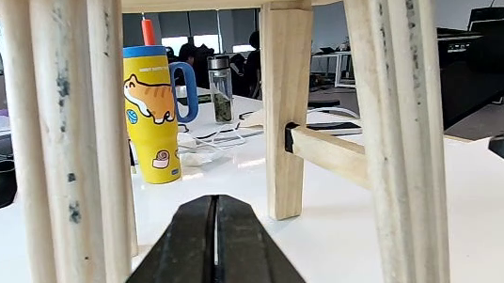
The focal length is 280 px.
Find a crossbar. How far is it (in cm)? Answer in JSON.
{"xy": [334, 156], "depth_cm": 20.0}
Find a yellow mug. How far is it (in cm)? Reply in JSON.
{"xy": [151, 117], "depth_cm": 42.9}
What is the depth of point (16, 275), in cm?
28.6
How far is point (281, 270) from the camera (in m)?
0.065
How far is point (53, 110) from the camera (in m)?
0.096
